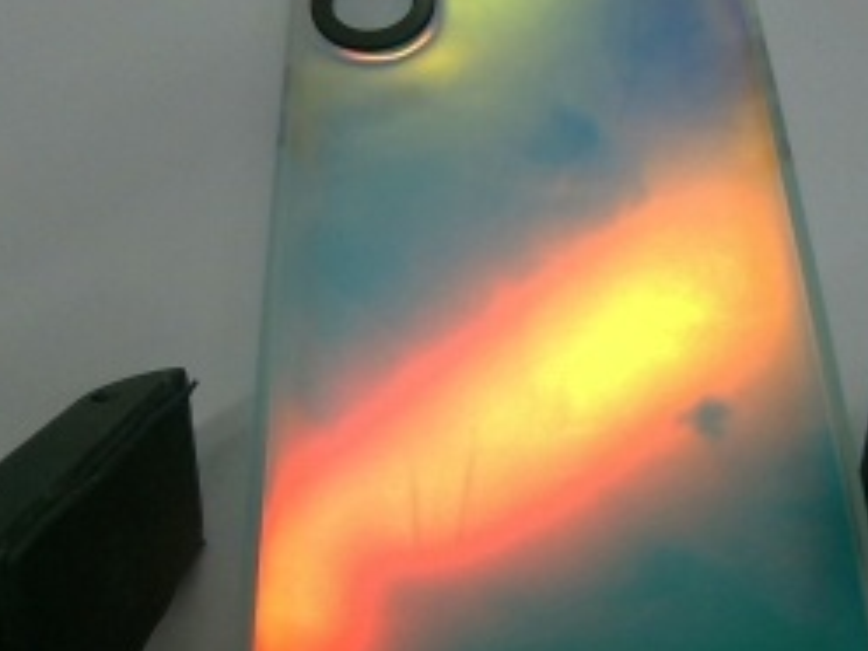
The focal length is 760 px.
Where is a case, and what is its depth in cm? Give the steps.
Position in the image: (544, 393)
Endpoints: (264, 357), (831, 357)
Size in the image = 831 - 264 = 567 px
Real size ≈ 7.1 cm
Distance from the camera = focal length * real size / size in the image = 760 * 7.1 / 567 = 9.5 cm
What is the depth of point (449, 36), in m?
0.12
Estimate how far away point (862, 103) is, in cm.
12.6
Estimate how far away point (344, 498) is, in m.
0.09
